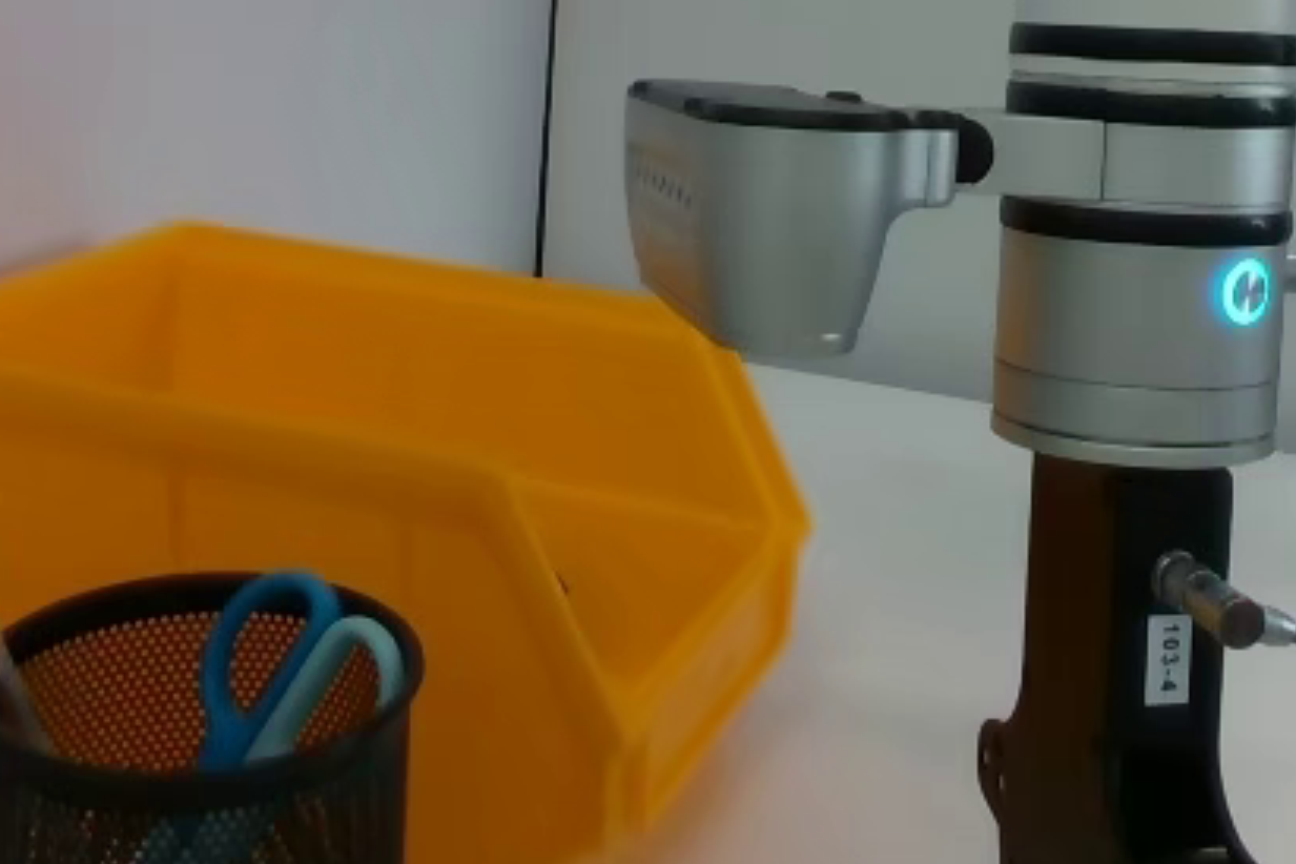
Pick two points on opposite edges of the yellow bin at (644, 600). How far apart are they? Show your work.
Real size ≈ 23.1 cm
Edge pixels: (40, 272), (726, 715)
Size in the image = √((726 - 40)² + (715 - 272)²) = 817 px
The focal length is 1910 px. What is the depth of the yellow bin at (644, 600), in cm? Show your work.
Distance from the camera = focal length · real size / size in the image = 1910 · 23.1 / 817 = 54.0 cm
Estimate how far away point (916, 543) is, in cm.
70.3
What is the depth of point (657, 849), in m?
0.500
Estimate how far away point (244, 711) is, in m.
0.401
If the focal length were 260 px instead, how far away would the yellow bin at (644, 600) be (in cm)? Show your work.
Distance from the camera = focal length · real size / size in the image = 260 · 23.1 / 817 = 7.4 cm
